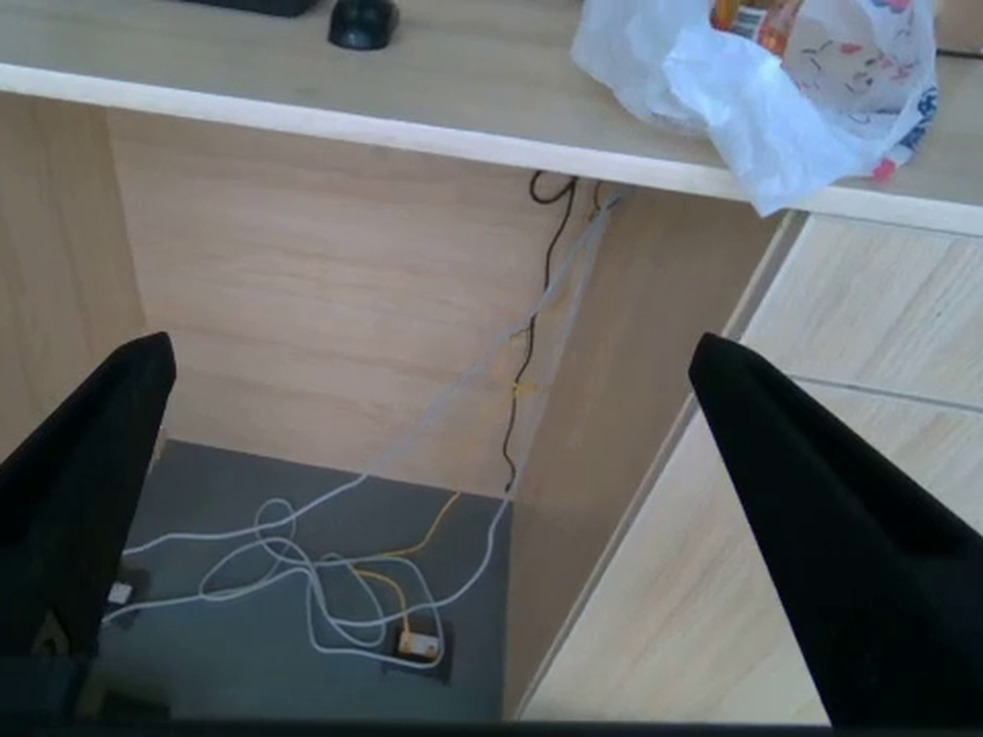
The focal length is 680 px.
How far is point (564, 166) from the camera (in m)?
0.439
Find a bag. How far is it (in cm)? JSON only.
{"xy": [820, 119], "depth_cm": 36.5}
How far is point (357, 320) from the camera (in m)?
1.160
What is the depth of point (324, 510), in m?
1.335
